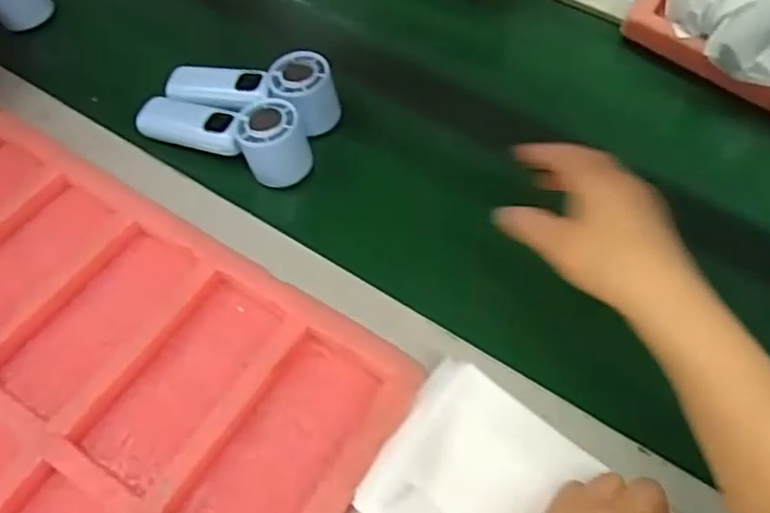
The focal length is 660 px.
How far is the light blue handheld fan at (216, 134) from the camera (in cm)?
56.8
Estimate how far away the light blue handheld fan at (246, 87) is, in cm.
58.6
